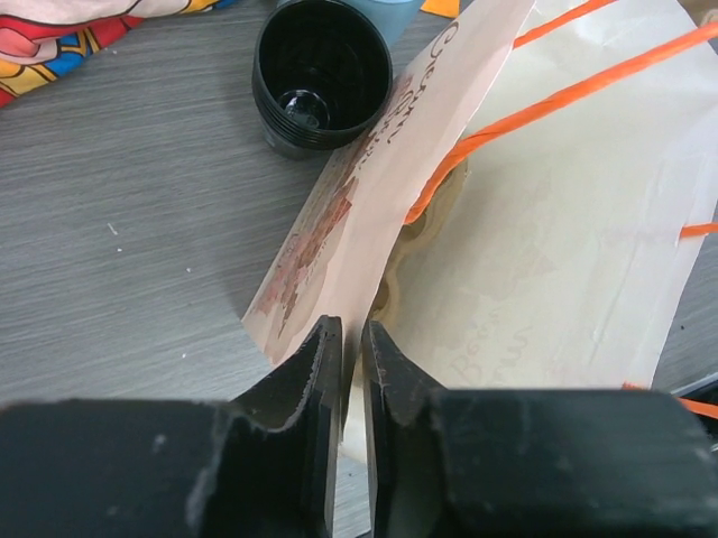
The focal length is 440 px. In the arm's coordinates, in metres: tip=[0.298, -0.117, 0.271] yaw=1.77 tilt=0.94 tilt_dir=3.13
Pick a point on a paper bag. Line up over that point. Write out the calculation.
Paper bag: at (546, 283)
Going straight down, the gripper lands at: (272, 300)
Gap right in the image ~ 0.135 m
Gap up in the image ~ 0.016 m
Image right, in the arm's axes = (cos(yaw), sin(yaw)) = (cos(1.77), sin(1.77)) = (-0.198, 0.980)
Image up, in the arm's axes = (-sin(yaw), cos(yaw)) = (-0.980, -0.198)
Move = gap right * image right + gap up * image up = 0.135 * (-0.198, 0.980) + 0.016 * (-0.980, -0.198) = (-0.042, 0.129) m
Goal = tip + move = (0.298, -0.117) + (-0.042, 0.129) = (0.256, 0.012) m
Length of the move = sqrt((-0.042)**2 + 0.129**2) = 0.136 m
Lined up already (within 0.02 m)? 0.136 >= 0.02, so no
